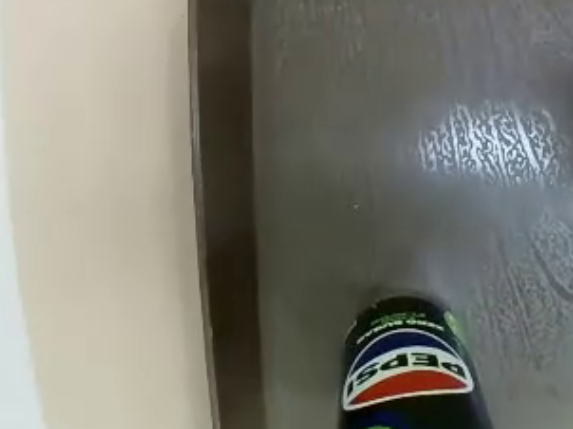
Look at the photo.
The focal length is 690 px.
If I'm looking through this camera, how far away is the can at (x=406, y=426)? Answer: 180 mm
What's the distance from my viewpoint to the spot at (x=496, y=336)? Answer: 281 mm
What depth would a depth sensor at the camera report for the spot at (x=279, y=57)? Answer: 261 mm
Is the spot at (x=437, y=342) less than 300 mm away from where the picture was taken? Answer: Yes
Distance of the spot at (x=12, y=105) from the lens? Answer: 276 mm
